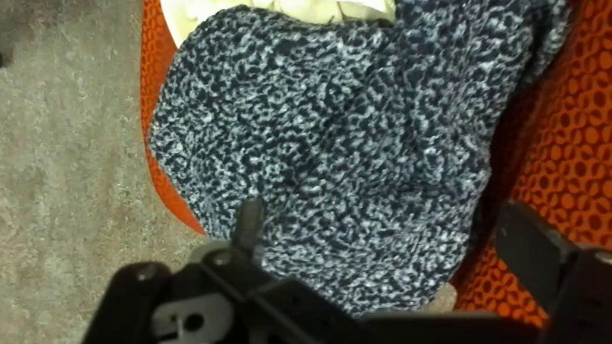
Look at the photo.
does the spot at [120, 21] sit closer to the lens than the spot at [213, 119] does
Format: JSON -> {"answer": false}
what is distance of the spot at [297, 49] to the camera
Report lengths in cm. A rough figure will do. Format: JSON -> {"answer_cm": 38}
Can you measure the spot at [164, 59] to the spot at [213, 119], in cm? A rough figure will do. Format: JSON -> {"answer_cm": 15}
For this image, is the spot at [308, 191] less than 81 centimetres away from the camera? Format: JSON -> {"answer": true}
Answer this for the image: the spot at [461, 14] closer to the camera than the spot at [164, 59]? Format: JSON -> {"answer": true}
Looking at this photo, what's the depth of the spot at [98, 195], in cm? A rough figure will do. Format: JSON -> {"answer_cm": 125}
Let me check the distance from the spot at [461, 14] to the spot at [120, 21]. Report lengths in cm. A rough figure will do. Format: JSON -> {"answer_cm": 90}
